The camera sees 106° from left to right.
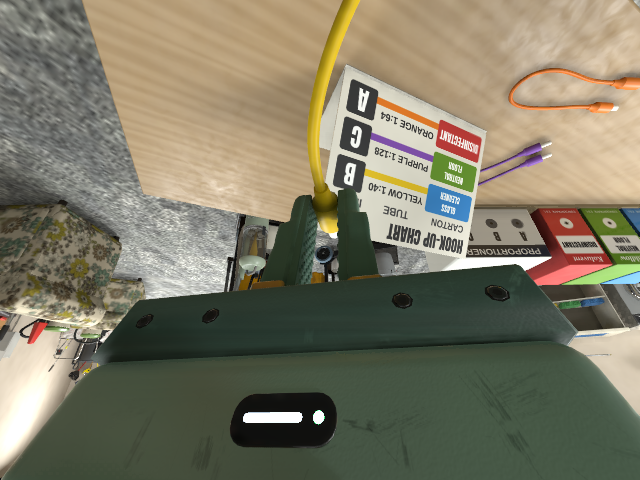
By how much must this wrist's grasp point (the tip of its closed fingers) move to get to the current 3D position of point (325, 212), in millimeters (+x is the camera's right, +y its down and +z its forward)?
(-1, 5, -13)

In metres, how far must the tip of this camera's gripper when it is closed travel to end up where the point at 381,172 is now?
0.264

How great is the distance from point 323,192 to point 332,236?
0.157 ft

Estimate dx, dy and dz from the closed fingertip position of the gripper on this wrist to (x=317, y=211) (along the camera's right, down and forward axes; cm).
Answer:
(-0.6, 0.5, -1.1)

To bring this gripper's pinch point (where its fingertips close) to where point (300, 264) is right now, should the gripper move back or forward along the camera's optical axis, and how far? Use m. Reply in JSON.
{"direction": "back", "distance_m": 0.051}

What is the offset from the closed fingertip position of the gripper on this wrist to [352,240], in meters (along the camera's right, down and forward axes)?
(0.009, 0.021, -0.050)

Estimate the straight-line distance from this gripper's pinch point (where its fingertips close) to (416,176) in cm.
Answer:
31.2

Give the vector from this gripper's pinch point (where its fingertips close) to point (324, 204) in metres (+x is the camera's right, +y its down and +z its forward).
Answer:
(-0.002, 0.001, -0.014)

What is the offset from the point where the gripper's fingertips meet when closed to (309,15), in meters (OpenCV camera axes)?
(-0.018, -0.262, 0.156)

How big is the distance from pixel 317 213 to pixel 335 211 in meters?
0.011

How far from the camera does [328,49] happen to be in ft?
0.302

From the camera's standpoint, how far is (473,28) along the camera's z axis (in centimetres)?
32.3

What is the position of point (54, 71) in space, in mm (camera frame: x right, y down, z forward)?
(-1229, -780, 1128)

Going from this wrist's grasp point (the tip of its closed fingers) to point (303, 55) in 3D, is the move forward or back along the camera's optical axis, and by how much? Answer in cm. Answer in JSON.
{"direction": "forward", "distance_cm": 19.4}

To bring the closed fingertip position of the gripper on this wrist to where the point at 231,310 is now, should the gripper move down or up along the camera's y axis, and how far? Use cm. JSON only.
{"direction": "down", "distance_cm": 4.0}

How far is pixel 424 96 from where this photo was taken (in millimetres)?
401

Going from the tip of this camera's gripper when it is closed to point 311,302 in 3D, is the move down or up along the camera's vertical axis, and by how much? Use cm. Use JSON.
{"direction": "down", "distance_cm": 3.7}

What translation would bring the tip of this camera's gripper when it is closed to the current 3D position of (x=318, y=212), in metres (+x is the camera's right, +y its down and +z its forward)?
(-0.005, 0.005, -0.011)

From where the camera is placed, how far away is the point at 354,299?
6.1cm
